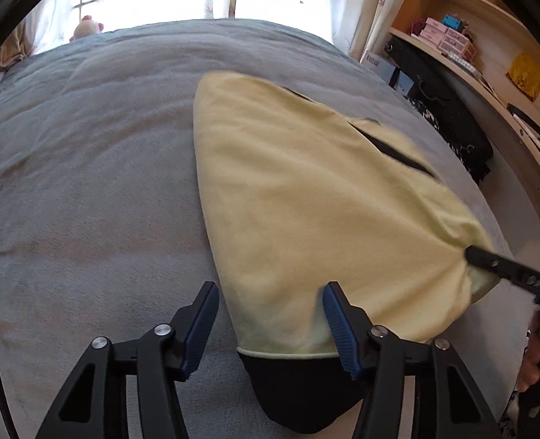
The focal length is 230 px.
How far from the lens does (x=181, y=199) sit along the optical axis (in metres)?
0.193

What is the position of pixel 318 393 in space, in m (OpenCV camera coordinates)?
(0.028, 0.100, 0.101)

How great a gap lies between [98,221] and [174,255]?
3.27 inches

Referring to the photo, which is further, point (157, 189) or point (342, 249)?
point (157, 189)

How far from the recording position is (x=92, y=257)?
0.142 meters

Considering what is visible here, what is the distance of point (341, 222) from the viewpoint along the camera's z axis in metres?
0.146

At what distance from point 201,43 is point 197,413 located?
2.152 ft

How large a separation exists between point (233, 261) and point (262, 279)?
21 millimetres

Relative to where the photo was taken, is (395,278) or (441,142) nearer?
(395,278)

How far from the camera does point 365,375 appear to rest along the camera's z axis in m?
0.059

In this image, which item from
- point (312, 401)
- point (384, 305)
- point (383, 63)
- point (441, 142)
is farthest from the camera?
point (383, 63)

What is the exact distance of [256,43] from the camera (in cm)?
50.0

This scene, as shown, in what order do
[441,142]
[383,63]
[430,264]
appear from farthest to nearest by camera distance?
[383,63] > [441,142] > [430,264]

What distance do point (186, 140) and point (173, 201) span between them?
0.088 m

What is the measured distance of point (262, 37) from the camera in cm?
56.3

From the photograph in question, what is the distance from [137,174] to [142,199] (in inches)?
1.32

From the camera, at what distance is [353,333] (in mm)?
73

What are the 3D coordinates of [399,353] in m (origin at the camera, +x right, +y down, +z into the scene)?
(0.045, 0.045, 0.059)

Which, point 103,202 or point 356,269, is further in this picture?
point 103,202

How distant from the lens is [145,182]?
193 millimetres

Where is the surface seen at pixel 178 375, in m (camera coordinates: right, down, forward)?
(-0.031, 0.052, 0.059)

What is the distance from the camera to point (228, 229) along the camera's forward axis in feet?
0.444

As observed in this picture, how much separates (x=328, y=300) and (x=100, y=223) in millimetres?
190
